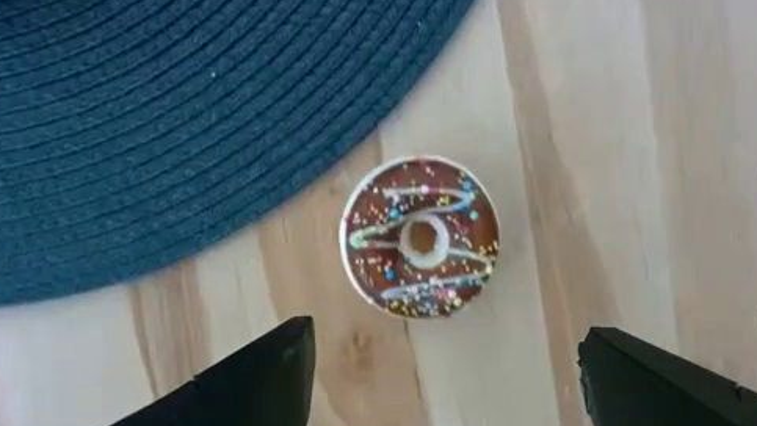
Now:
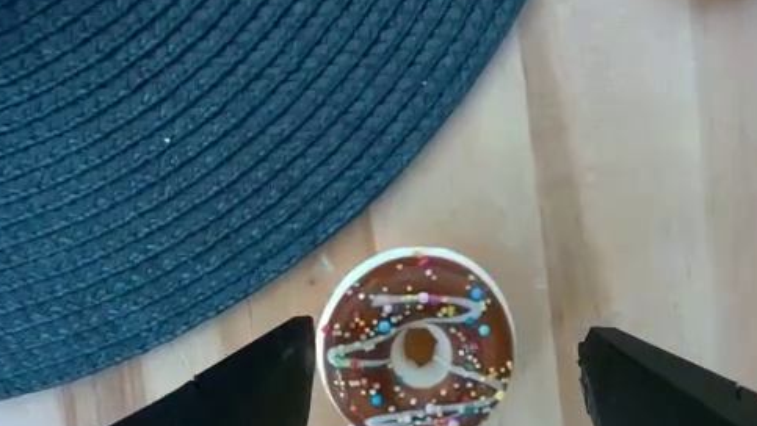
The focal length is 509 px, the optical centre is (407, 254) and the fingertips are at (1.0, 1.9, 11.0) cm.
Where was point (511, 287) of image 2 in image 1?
[496, 191]
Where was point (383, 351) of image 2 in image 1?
[394, 235]
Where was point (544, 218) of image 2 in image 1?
[520, 133]
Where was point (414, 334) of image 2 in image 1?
[418, 227]
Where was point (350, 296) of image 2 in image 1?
[366, 192]
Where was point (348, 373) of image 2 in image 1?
[367, 252]
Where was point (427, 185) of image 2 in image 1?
[424, 108]
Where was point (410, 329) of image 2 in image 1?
[415, 222]
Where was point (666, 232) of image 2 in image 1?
[622, 144]
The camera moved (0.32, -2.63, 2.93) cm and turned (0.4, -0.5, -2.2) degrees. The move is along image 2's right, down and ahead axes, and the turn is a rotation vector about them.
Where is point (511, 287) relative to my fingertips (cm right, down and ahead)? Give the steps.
In image 1: (496, 191)
Lens distortion: small
Without the rotation = (496, 191) rotated by (-0.4, 0.5, 2.2) degrees = (503, 198)
Disparity in y = 198 − 287 = -89 px
Pixels from centre = 198 − 254 = -56 px
Depth = (focal length × move down − pixels from centre × move ahead) / disparity = (509 × (-2.63) − (-56) × 2.93) / (-89) = (-1338.67 − (-164.08)) / (-89) = -1174.59 / (-89) = 13.2 cm
Right of the camera = (x − centre x) × depth / focal length = (511 − 407) × 13.2 / 509 = 2.7 cm
Down from the camera = (y − centre y) × depth / focal length = (287 − 254) × 13.2 / 509 = 0.9 cm
Offset = (right, down, depth) − fingertips = (2.7, 0.9, 13.2) − (1.0, 1.9, 11.0) = (1.7, -1.0, 2.2) cm
Between the fingers? no
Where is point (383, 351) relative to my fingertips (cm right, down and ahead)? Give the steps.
In image 1: (394, 235)
Lens distortion: small
Without the rotation = (394, 235) rotated by (-0.4, 0.5, 2.2) degrees = (399, 238)
Disparity in y = 238 − 351 = -113 px
Pixels from centre = 238 − 254 = -16 px
Depth = (focal length × move down − pixels from centre × move ahead) / disparity = (509 × (-2.63) − (-16) × 2.93) / (-113) = (-1338.67 − (-46.88)) / (-113) = -1291.79 / (-113) = 11.4 cm
Right of the camera = (x − centre x) × depth / focal length = (383 − 407) × 11.4 / 509 = -0.5 cm
Down from the camera = (y − centre y) × depth / focal length = (351 − 254) × 11.4 / 509 = 2.2 cm
Offset = (right, down, depth) − fingertips = (-0.5, 2.2, 11.4) − (1.0, 1.9, 11.0) = (-1.5, 0.3, 0.4) cm
Between the fingers? yes
